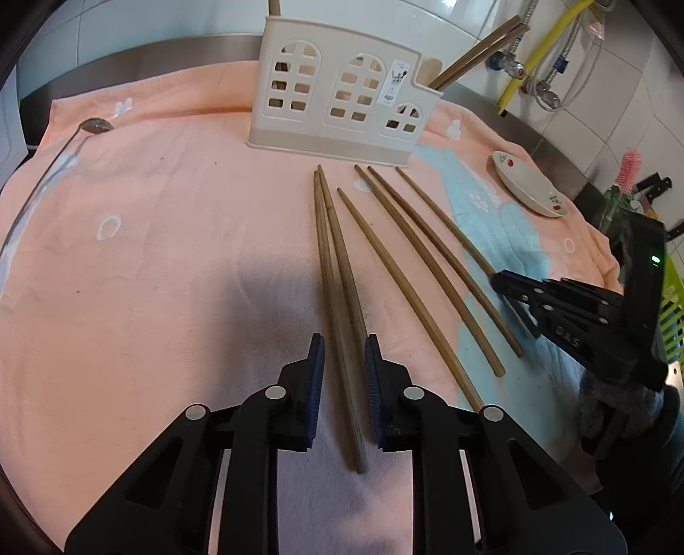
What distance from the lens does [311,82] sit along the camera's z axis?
19.3 centimetres

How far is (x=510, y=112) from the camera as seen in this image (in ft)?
1.349

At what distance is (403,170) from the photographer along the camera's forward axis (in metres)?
0.293

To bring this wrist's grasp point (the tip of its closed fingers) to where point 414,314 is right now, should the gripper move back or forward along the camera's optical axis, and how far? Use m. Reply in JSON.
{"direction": "forward", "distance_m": 0.043}

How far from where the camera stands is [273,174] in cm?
22.0

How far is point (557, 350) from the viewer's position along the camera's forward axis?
0.643ft

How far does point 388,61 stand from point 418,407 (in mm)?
260

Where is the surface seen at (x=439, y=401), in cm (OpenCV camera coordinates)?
(3.0, 3.9, 7.3)

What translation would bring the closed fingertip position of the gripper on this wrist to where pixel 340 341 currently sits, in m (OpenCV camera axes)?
(-0.003, 0.003, 0.016)

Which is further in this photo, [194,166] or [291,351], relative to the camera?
[194,166]

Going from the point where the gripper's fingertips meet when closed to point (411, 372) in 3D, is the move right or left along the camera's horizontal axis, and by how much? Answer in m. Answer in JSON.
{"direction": "right", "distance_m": 0.041}

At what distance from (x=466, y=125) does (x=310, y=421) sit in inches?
20.50

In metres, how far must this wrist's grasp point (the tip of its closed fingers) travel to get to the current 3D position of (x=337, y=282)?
0.051

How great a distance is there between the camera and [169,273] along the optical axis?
13.9cm

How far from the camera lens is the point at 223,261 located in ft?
0.513

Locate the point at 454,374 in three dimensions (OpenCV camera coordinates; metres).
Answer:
(0.072, 0.065, 0.153)

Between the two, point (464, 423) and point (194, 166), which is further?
point (194, 166)

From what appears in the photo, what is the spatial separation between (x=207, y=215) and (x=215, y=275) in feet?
0.181

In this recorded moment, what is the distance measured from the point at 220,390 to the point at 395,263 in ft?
0.473

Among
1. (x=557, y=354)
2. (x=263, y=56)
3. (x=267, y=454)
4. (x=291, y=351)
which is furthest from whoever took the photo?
(x=557, y=354)

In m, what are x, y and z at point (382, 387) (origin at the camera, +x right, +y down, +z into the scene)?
(0.013, 0.038, 0.083)

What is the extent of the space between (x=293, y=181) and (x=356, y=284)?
0.377ft

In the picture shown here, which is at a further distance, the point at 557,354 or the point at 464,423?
the point at 557,354

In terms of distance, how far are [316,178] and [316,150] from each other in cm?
5.1

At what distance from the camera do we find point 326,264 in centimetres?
17.4

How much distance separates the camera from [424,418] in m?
0.065

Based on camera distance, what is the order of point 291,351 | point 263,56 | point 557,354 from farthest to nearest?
point 557,354, point 263,56, point 291,351
